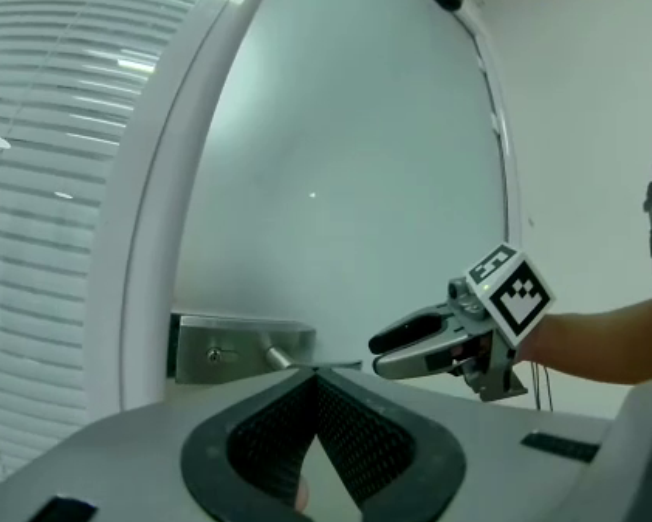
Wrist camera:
Is the separation between the point at (493, 358) and the camera under 85 mm?
no
Is the separation between the point at (456, 147) and the camera under 400 mm?
no
Is the separation between the point at (326, 293) and the camera under 450 mm?
yes
Is the separation between the point at (237, 208) and the camera under 400 mm?
yes
Is the separation between the point at (429, 123) and the camera under 800 mm?
yes
Is the separation between the point at (335, 54) and the camera under 200 mm?
no
